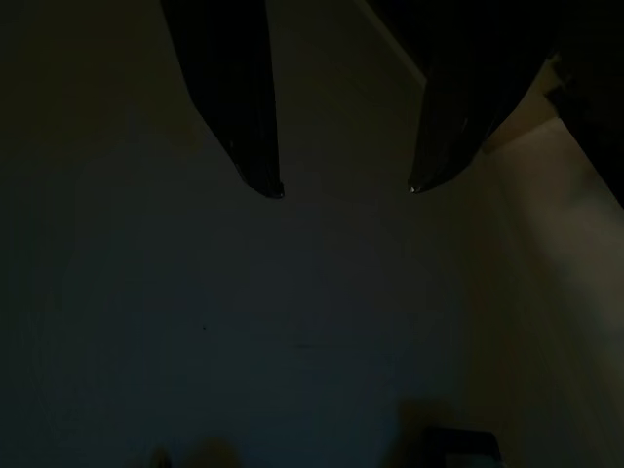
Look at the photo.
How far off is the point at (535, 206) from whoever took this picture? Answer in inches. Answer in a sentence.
The point at (535, 206) sits 31.3 inches from the camera.
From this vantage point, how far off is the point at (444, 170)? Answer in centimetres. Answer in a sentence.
The point at (444, 170) lies at roughly 9.1 centimetres from the camera.
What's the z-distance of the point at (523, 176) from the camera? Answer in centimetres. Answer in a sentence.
The depth of the point at (523, 176) is 80.9 centimetres.
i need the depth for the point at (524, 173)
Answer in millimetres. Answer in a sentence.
Along the camera's viewing axis, the point at (524, 173) is 810 millimetres out.
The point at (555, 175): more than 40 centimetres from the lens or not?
yes
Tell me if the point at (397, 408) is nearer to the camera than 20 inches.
yes
